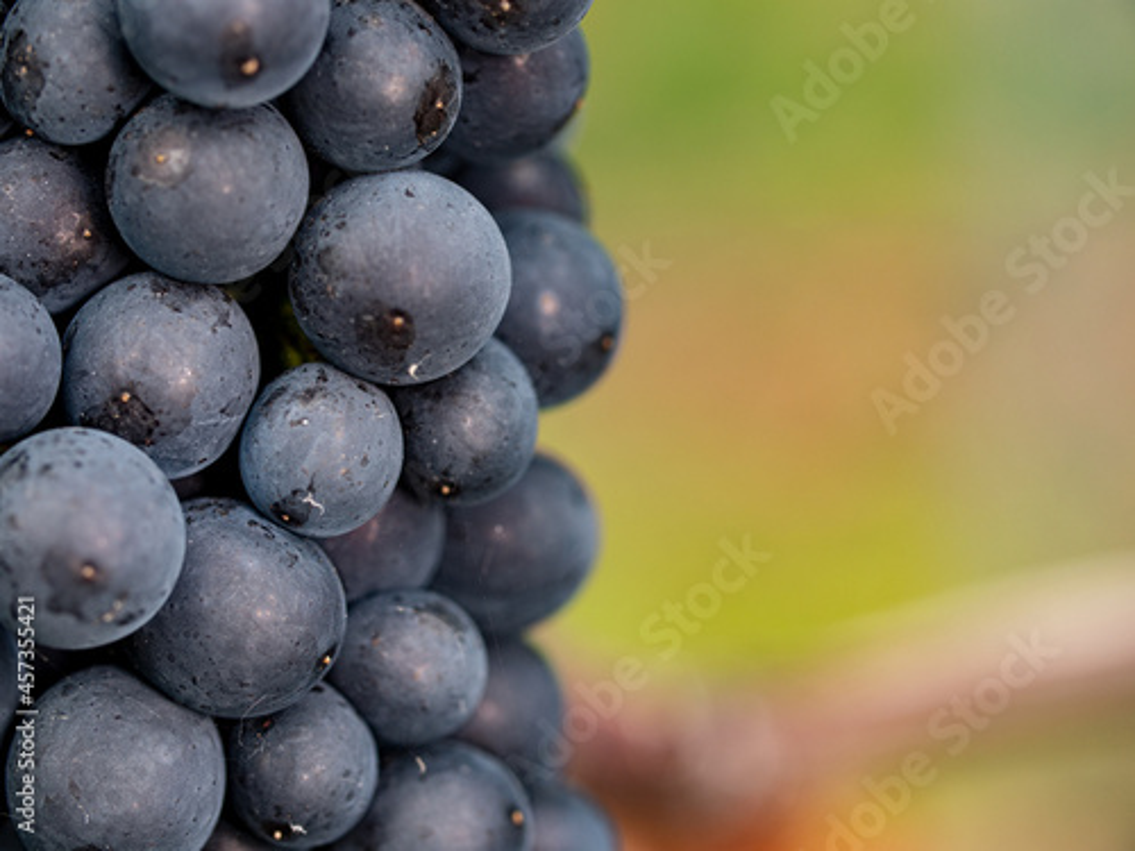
In this image, the depth of the blue grape seen at (244, 616) is roughly 12.3 cm.
Comparing the spot at pixel (609, 330) with the dark purple grape seen at (400, 277), the nearer to the camera is the dark purple grape seen at (400, 277).
The distance from the camera to the spot at pixel (121, 62) comes out to 12.1 cm.
The straight-line distance between the blue grape seen at (244, 616) and the dark purple grape seen at (400, 277) is 2.5 cm.
The spot at pixel (30, 702) has a depth from the camera of 12.3 cm.
